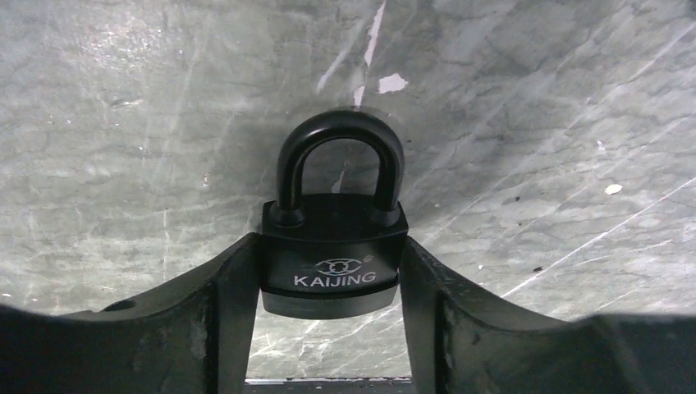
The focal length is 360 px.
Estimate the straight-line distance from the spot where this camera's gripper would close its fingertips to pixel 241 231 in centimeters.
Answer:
3.9

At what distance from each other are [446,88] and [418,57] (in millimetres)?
14

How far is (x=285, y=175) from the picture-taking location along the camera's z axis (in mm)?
113

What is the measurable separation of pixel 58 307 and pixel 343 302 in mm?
158

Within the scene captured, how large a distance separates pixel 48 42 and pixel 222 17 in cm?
4.7

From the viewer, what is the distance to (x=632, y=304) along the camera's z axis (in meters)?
0.232

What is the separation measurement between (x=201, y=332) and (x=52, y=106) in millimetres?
85

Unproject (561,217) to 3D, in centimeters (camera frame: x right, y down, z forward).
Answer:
(9.8, 0.9, 16.1)

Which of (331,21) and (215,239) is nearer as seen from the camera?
(331,21)

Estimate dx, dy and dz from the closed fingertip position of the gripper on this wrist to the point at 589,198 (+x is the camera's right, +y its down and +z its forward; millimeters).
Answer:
(112, -18, 4)

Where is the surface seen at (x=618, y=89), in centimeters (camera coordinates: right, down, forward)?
(8.9, -3.6, 11.6)

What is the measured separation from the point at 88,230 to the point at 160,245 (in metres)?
0.028

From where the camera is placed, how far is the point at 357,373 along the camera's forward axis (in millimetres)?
285

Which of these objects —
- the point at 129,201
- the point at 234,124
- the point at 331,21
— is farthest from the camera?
the point at 129,201

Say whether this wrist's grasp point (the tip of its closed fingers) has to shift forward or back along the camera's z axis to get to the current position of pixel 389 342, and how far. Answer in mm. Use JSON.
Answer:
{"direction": "forward", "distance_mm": 98}

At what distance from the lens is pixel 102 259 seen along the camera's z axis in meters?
0.159

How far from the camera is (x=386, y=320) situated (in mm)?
222

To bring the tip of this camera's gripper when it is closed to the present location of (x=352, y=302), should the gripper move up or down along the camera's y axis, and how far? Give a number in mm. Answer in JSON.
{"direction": "down", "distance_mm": 23}

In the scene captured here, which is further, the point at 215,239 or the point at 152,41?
the point at 215,239

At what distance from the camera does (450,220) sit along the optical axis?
0.156 metres

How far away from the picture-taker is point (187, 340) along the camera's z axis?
71 mm

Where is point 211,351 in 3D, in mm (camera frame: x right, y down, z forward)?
(-32, 36, 83)

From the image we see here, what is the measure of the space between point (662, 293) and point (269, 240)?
253mm

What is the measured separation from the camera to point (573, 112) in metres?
0.120

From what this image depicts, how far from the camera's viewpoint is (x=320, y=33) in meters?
0.096

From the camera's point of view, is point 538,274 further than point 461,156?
Yes

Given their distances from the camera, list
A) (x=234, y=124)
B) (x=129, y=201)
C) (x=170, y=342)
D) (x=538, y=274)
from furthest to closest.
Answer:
(x=538, y=274) → (x=129, y=201) → (x=234, y=124) → (x=170, y=342)
